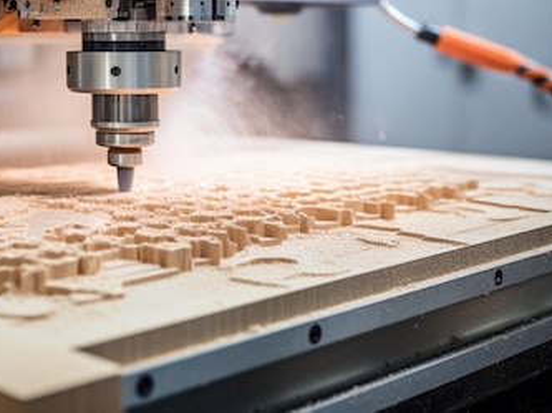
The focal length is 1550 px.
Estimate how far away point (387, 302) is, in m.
1.098
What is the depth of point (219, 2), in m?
1.263
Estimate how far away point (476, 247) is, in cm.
119.6
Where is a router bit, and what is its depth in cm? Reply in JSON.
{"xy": [123, 90], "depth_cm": 130.2}
